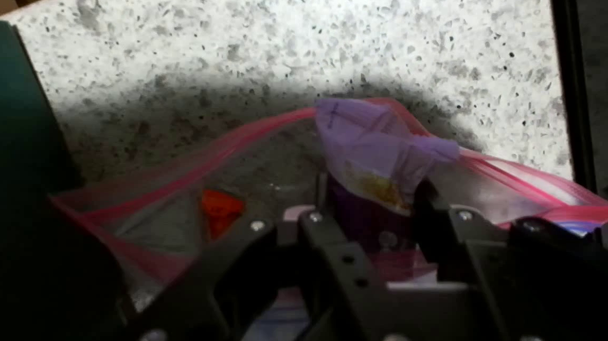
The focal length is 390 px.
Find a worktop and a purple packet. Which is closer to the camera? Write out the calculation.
Worktop: pixel (295, 38), depth ~ 20.7 cm
Purple packet: pixel (364, 138), depth ~ 14.8 cm
Compare the depths: 14.8 < 20.7
Closer: purple packet
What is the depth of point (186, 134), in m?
0.227
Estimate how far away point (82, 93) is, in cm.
22.4
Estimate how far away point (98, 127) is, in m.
0.229
